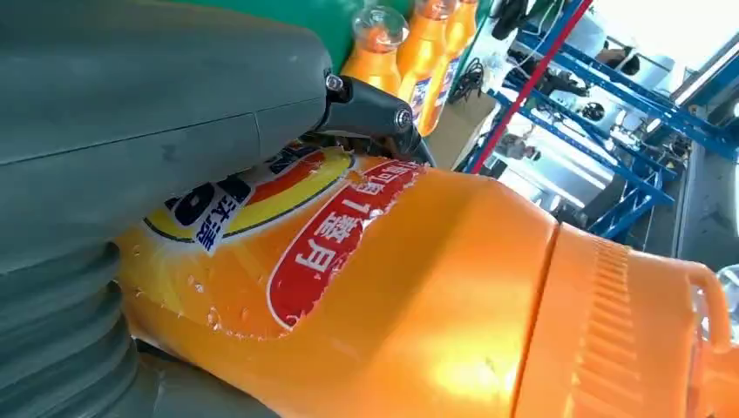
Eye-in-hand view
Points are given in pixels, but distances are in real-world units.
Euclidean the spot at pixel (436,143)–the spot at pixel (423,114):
42 cm
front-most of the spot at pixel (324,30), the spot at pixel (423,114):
the spot at pixel (324,30)
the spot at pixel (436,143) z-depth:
105 cm
